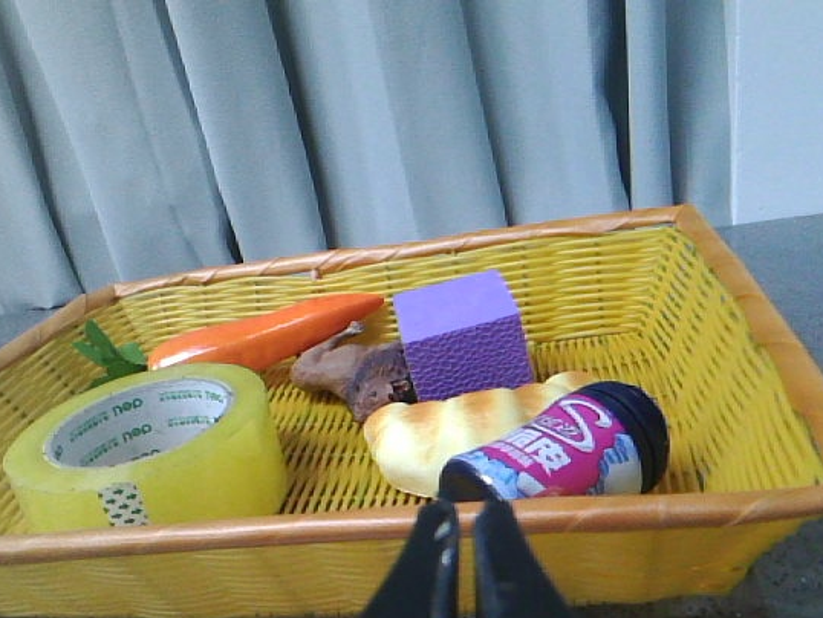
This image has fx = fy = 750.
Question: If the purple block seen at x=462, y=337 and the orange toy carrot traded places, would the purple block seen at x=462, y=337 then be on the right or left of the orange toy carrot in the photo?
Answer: Left

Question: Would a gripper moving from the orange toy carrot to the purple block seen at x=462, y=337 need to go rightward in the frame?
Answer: Yes

